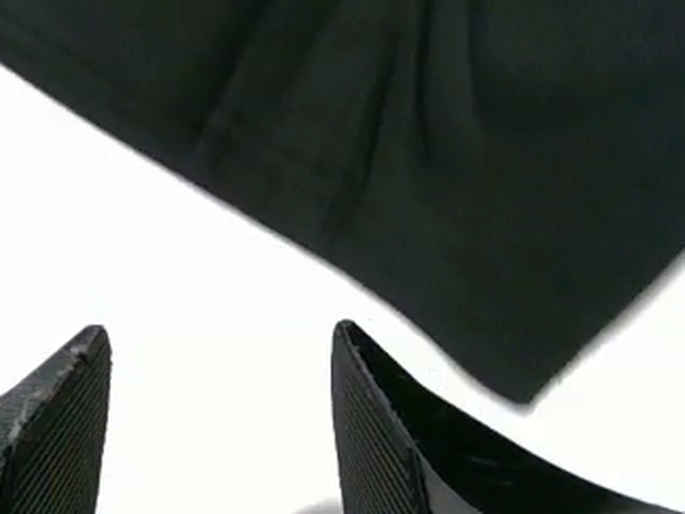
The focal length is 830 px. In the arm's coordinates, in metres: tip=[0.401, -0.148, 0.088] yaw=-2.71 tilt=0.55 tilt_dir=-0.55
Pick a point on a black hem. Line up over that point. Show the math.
Black hem: pixel (264, 207)
Going straight down, the gripper lands at: (311, 189)
Gap right in the picture ≈ -0.013 m
Gap up in the picture ≈ -0.007 m
Picture right, in the arm's axes = (cos(yaw), sin(yaw)) = (cos(-2.71), sin(-2.71)) = (-0.908, -0.418)
Picture up, in the arm's axes = (-sin(yaw), cos(yaw)) = (0.418, -0.908)
Move = gap right * picture right + gap up * picture up = -0.013 * (-0.908, -0.418) + (-0.007) * (0.418, -0.908) = (0.009, 0.012) m
New position = tip + move = (0.401, -0.148) + (0.009, 0.012) = (0.410, -0.136) m
Length of the move = sqrt(0.009^2 + 0.012^2) = 0.015 m
Lined up to begin with (within 0.02 m)? 0.015 < 0.02, so yes
